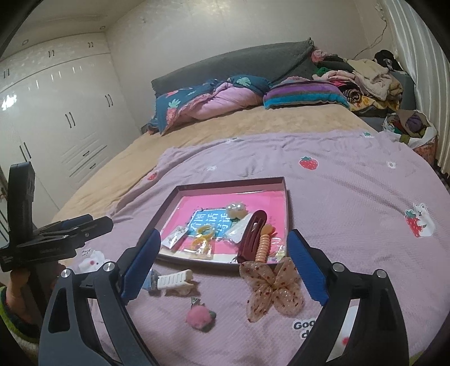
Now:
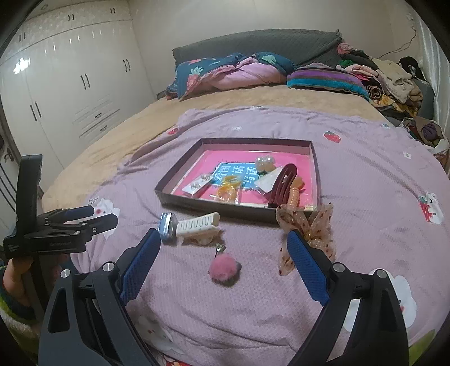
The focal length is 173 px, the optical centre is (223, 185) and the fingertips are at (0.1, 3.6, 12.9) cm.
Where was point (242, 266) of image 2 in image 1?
[216, 314]
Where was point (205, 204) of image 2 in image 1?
[180, 259]
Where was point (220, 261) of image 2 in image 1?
[194, 313]
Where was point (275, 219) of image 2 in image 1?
[240, 275]
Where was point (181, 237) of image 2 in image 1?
[163, 289]
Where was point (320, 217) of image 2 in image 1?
[283, 270]
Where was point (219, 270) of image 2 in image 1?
[193, 321]
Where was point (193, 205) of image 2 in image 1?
[170, 259]
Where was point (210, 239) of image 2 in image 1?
[188, 290]
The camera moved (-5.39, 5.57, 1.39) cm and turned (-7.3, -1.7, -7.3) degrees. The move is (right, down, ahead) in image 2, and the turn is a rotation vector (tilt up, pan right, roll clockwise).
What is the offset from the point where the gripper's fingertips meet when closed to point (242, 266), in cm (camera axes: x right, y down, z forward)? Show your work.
In image 1: (216, 314)
Lens distortion: too large to triangulate
Estimated depth ≈ 22.1 cm
Right of the camera ≈ 2.6 cm
Down from the camera ≈ 11.3 cm
Offset = (right, down, depth) - fingertips = (2.6, 11.3, 22.1) - (0.1, 3.6, 12.9) = (2.5, 7.7, 9.2) cm
Would the fingertips close on that exact spot? no
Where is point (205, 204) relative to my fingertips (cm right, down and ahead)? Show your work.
In image 1: (180, 259)
Lens distortion: too large to triangulate
Estimated depth ≈ 28.6 cm
Right of the camera = (x - centre x) * depth / focal length = (205 - 223) * 28.6 / 173 = -3.0 cm
Down from the camera = (y - centre y) * depth / focal length = (204 - 185) * 28.6 / 173 = 3.1 cm
Offset = (right, down, depth) - fingertips = (-3.0, 3.1, 28.6) - (0.1, 3.6, 12.9) = (-3.1, -0.5, 15.7) cm
Would the fingertips close on that exact spot? no
